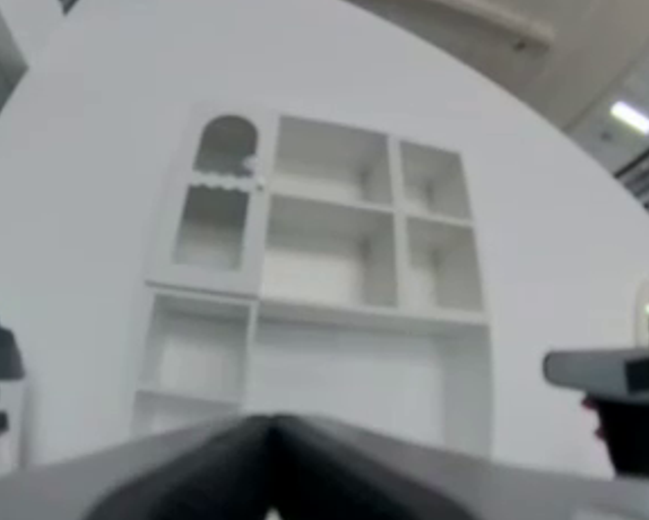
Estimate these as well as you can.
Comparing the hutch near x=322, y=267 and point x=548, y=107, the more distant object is point x=548, y=107.
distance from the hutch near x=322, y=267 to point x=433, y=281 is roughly 0.42 metres
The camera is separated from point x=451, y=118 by 1.59 metres.
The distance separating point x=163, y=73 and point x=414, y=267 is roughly 1.36 metres.
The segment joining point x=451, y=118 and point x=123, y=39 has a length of 1.70 metres.
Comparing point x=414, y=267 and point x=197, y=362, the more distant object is point x=414, y=267.
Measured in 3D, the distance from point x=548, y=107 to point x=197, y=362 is 6.89 metres.
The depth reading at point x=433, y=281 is 1.26 metres.
